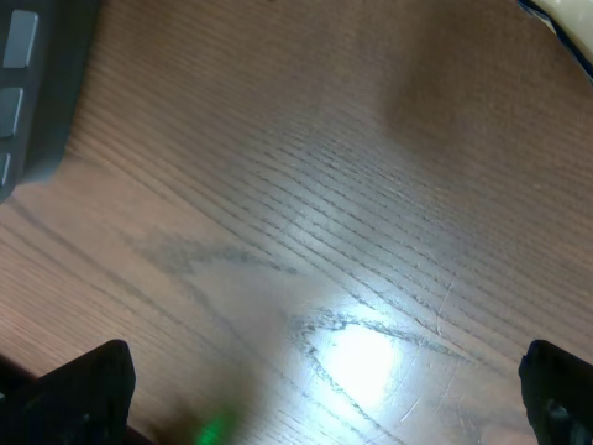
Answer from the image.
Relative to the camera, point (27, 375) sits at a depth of thirty-five centimetres.
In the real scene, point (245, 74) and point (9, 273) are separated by twenty-five centimetres, point to point.
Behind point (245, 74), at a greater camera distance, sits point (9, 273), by ten centimetres.
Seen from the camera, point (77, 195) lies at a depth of twenty-seven centimetres.
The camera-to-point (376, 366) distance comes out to twenty-four centimetres.
